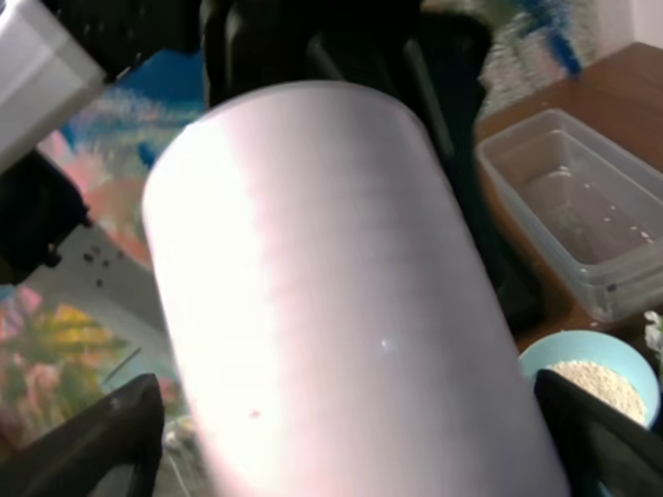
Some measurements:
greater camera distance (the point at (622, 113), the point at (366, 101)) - The point at (622, 113)
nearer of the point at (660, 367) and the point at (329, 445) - The point at (329, 445)
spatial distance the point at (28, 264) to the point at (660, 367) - 53.8 centimeters
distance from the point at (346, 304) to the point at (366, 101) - 4.3 centimeters
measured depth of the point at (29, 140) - 25.9 centimeters
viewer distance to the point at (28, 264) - 33.8 centimeters
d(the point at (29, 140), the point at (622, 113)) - 80.1 centimeters
